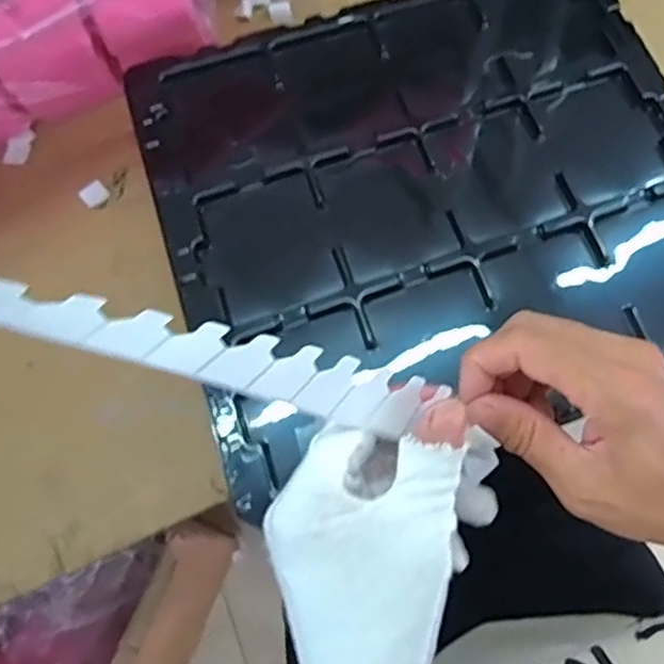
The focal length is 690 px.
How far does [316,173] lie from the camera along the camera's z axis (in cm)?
47.3

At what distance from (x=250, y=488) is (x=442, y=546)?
0.171 m

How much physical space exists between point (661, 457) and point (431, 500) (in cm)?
9.4

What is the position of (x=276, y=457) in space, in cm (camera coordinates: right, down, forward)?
(-3.0, 7.3, 42.5)

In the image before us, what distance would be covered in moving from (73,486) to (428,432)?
1.043 feet

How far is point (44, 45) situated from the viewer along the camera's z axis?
53.2 cm

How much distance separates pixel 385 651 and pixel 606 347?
0.485ft

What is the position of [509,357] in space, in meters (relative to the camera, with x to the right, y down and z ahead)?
(0.077, 0.011, 0.289)

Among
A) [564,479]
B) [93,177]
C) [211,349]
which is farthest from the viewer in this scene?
[93,177]

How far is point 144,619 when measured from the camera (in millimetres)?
866

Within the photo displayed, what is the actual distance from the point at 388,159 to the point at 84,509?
1.030 feet

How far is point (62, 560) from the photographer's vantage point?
1.581ft

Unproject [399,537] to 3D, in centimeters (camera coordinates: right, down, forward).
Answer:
(2.7, 7.8, 27.0)

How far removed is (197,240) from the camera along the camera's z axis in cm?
46.6

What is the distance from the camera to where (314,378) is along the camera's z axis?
26.0 centimetres

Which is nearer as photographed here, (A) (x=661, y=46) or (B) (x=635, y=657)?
(B) (x=635, y=657)

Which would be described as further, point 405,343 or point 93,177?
point 93,177

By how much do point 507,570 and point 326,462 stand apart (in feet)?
1.148

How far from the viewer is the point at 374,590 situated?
0.266m

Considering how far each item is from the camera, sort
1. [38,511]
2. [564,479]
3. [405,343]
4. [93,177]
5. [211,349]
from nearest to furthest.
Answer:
[211,349] < [564,479] < [405,343] < [38,511] < [93,177]

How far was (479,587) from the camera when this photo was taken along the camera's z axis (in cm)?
57.4

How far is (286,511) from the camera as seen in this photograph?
0.937 feet
